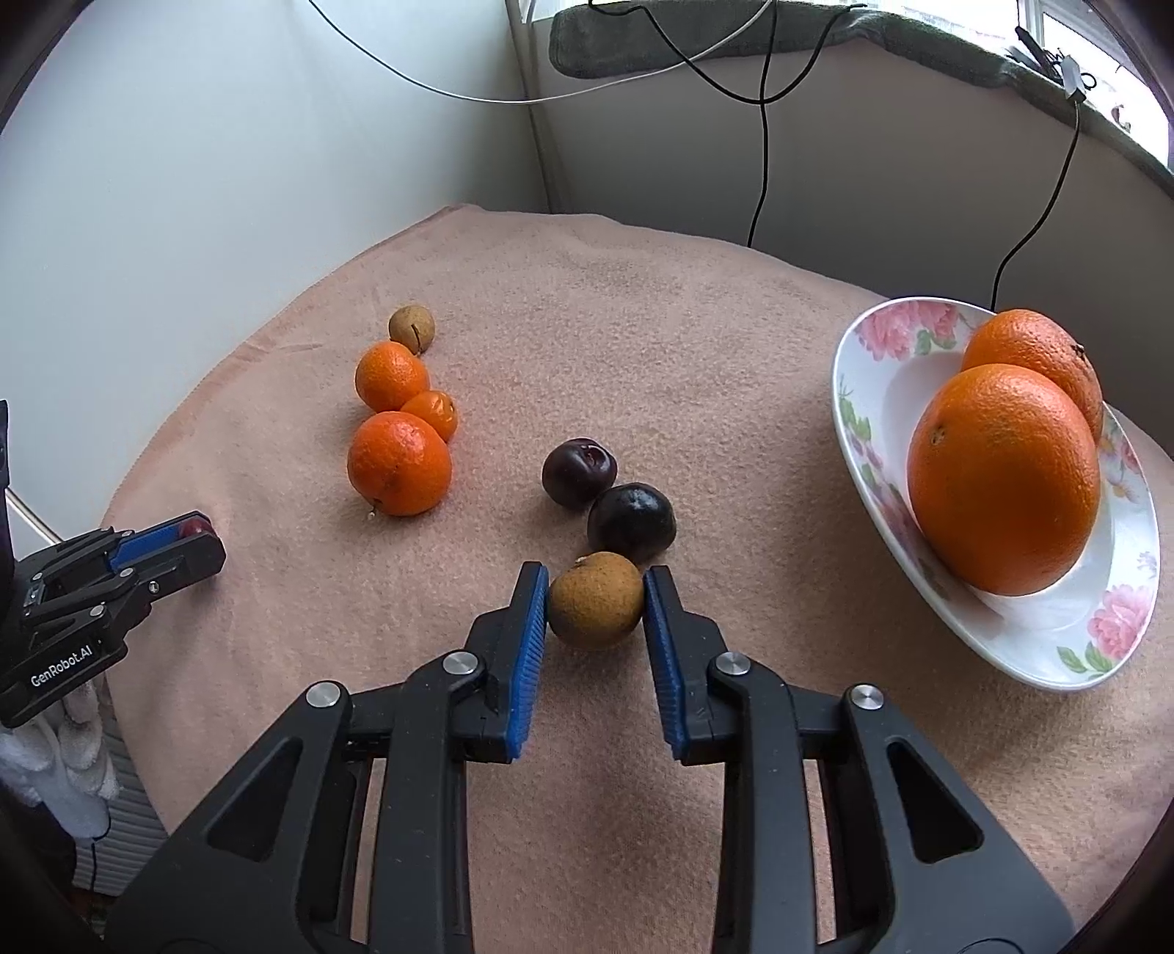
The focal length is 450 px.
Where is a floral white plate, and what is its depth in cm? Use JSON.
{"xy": [899, 379], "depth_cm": 15.1}
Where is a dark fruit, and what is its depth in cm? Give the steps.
Pixel: (629, 521)
Edges: (591, 508), (676, 534)
Size in the image = sqrt((676 - 591)^2 + (534 - 508)^2) = 89 px
True size: about 2.7 cm
Distance from the camera = focal length * true size / size in the image = 450 * 2.7 / 89 = 13.7 cm
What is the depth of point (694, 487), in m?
0.156
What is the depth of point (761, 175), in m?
0.316
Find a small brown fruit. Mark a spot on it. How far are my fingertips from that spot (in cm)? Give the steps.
Where the fingertips would meet: pixel (593, 588), depth: about 12.9 cm
Small brown fruit: pixel (596, 601), depth: about 10.5 cm
Ahead = object depth - fingertip depth = 10.5 - 12.9 = -2.4 cm
Right of the fingertips: about 0.1 cm
Down from the fingertips: about -0.4 cm
Straight-line distance = sqrt(ahead^2 + right^2 + down^2) = sqrt((-2.4)^2 + 0.1^2 + (-0.4)^2) = 2.4 cm
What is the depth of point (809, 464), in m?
0.153
